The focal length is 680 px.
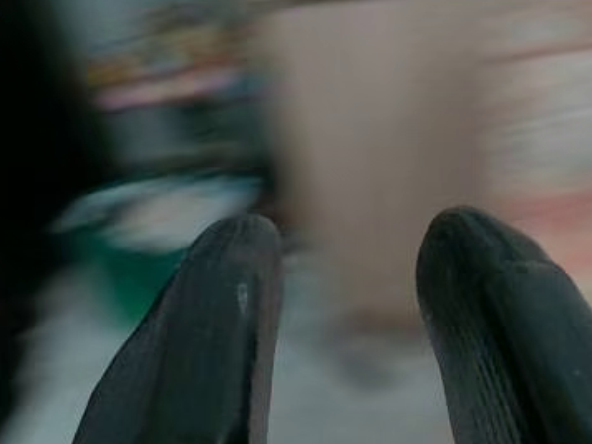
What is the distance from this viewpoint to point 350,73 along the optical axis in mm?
955

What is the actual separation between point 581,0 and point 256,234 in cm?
73.9

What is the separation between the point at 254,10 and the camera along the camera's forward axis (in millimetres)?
936

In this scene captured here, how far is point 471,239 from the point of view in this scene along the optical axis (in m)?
0.09

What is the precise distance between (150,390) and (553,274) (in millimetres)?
45

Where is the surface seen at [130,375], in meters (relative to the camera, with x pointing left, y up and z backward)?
(0.016, -0.015, -0.066)

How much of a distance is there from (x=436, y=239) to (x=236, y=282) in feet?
0.12

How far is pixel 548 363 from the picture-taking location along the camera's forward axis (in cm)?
6.3

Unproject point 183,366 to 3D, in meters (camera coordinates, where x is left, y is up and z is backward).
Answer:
(0.011, -0.014, -0.064)

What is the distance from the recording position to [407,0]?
2.878ft

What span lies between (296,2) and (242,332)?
2.963ft

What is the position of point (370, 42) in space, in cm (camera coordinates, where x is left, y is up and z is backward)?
(-10.3, 25.0, -92.0)

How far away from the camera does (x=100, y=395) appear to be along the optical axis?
0.221ft

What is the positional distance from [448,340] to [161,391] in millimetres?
43

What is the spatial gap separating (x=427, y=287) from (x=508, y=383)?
1.50 inches

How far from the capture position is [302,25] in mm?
931

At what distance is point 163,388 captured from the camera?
6.2cm

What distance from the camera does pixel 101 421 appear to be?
0.207ft
